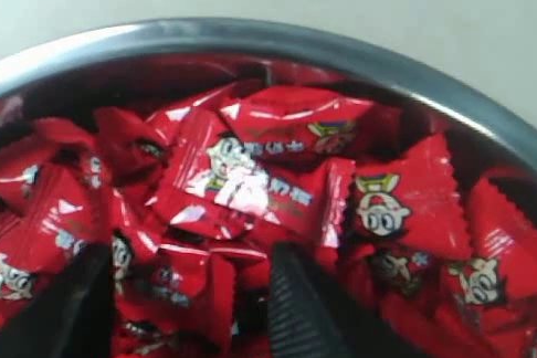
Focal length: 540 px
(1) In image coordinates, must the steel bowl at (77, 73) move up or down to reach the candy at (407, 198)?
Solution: Down.
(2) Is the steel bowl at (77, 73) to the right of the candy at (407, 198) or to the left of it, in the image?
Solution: Left.
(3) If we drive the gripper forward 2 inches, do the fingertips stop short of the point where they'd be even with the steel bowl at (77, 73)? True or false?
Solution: False.
